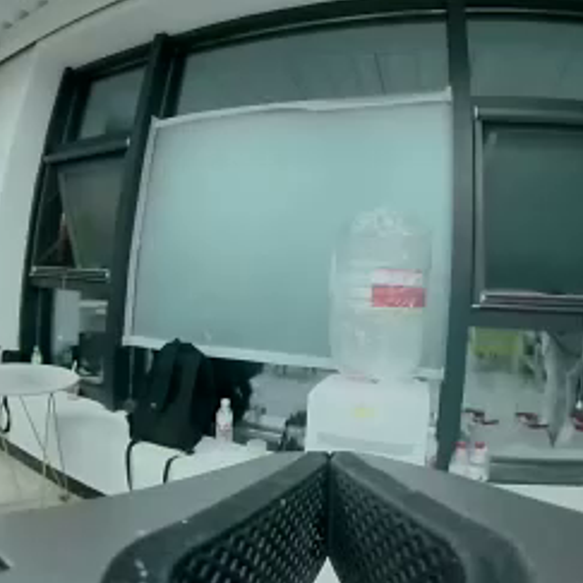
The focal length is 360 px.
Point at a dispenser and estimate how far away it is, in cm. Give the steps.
Pixel: (370, 413)
Edges: (309, 414), (431, 423)
Apparent size = √((431 − 309)² + (423 − 414)²) = 122 px
Actual size ≈ 29.8 cm
Distance = focal length × actual size ÷ apparent size = 360 × 29.8 ÷ 122 = 87.9 cm
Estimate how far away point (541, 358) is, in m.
1.374
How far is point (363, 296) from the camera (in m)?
0.897
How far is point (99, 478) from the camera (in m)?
1.376
